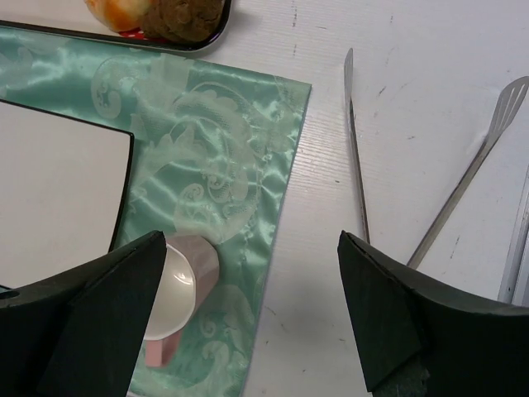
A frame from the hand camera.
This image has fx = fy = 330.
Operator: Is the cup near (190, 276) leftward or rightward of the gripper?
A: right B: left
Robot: B
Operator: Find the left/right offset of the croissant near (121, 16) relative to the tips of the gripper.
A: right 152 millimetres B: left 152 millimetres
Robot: B
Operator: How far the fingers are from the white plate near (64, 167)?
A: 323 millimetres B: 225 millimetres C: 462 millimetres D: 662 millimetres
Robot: A
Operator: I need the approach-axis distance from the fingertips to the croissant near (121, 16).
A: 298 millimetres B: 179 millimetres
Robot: A
